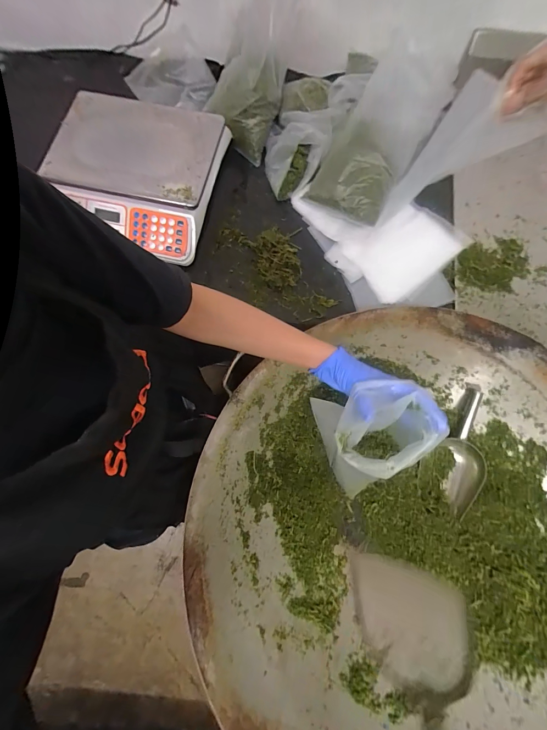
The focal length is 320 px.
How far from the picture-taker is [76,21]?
710mm

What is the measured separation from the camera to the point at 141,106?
2.130 feet

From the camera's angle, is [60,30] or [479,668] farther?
[60,30]

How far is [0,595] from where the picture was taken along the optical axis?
19.2 cm

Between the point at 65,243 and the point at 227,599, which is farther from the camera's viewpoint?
the point at 227,599

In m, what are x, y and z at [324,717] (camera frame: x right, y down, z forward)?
(0.081, 0.560, 0.504)

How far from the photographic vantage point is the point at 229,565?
55.4 cm

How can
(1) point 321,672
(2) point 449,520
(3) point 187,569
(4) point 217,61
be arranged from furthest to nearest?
(4) point 217,61 > (2) point 449,520 > (1) point 321,672 > (3) point 187,569

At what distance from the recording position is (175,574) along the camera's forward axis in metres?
1.28

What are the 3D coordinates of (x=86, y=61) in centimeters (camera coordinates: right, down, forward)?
(-45.9, -74.5, 77.9)

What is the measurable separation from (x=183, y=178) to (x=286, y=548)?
754 millimetres

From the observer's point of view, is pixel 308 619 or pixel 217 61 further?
pixel 217 61

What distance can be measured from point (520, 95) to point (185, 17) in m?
0.74

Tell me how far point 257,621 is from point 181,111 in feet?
3.18

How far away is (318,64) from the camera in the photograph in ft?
2.41

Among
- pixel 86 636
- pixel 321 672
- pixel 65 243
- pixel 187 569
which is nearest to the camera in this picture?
pixel 65 243

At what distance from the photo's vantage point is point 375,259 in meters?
0.67

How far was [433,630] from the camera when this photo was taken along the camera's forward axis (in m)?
0.34

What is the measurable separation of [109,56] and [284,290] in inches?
28.58

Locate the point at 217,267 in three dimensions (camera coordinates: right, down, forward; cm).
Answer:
(-12.0, -21.0, 68.3)

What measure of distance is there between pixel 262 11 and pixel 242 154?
0.823 ft

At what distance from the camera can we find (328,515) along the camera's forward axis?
27.35 inches

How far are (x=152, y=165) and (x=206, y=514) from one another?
25.93 inches
